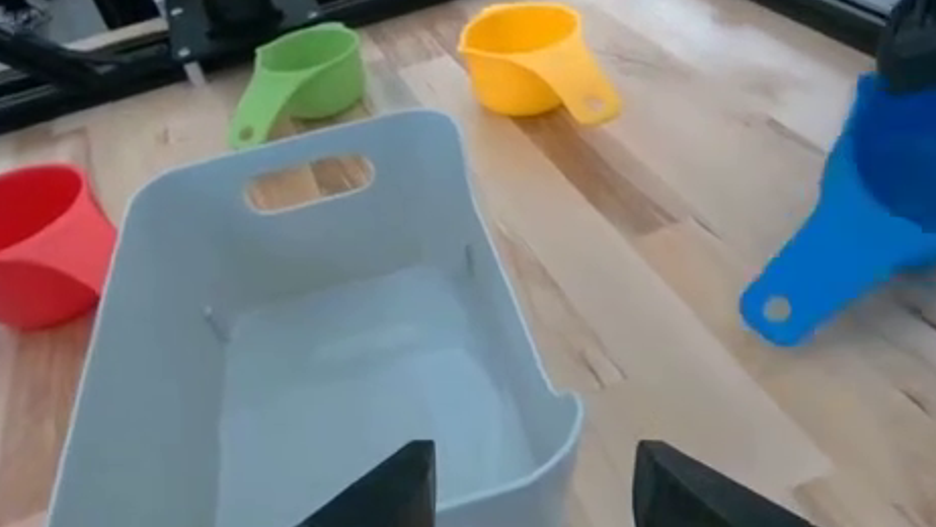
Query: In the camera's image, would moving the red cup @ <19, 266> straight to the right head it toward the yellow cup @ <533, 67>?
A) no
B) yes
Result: B) yes
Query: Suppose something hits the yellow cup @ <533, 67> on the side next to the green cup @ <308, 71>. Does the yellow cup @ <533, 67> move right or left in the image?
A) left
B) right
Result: B) right
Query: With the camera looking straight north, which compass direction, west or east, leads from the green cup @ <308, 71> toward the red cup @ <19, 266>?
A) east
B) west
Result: B) west
